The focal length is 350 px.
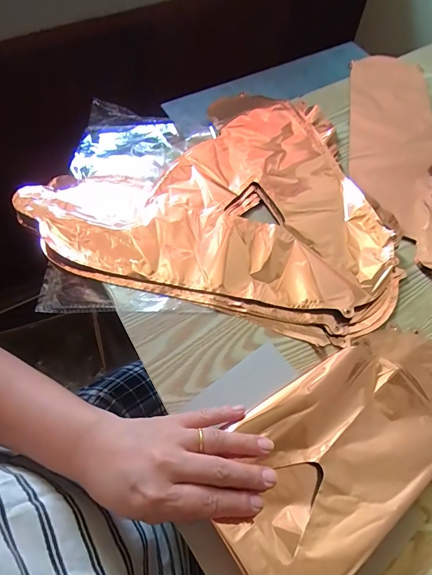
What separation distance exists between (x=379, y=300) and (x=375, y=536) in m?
0.219

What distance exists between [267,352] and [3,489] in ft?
0.782

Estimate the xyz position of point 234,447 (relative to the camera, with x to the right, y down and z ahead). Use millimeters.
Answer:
(14, 125, 275)

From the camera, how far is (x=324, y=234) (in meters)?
0.424

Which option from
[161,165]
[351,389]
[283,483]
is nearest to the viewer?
[283,483]

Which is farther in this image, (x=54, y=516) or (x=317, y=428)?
(x=317, y=428)

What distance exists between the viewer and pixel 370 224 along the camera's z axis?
41.9 cm

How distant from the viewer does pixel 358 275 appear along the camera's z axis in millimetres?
397

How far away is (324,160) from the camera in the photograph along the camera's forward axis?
49.5 centimetres

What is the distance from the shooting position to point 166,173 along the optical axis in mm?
466

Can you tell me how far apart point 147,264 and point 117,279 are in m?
0.036

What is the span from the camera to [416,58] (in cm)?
64.7

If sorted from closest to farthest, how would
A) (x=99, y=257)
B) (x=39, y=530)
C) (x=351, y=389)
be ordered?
1. (x=39, y=530)
2. (x=351, y=389)
3. (x=99, y=257)

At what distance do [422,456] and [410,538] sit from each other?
6.4 centimetres

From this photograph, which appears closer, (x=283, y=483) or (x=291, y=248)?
(x=283, y=483)

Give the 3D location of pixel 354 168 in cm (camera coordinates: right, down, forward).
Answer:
(19.2, -16.5, 49.1)

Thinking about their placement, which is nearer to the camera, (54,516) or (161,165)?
(54,516)

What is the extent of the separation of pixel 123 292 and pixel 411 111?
0.536 m

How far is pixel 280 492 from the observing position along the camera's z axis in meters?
0.279

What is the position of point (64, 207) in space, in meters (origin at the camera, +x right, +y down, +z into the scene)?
(-0.182, -0.097, 0.426)

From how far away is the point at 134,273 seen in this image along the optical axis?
15.29 inches

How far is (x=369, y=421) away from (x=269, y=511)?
0.122m

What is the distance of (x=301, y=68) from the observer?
65.3cm
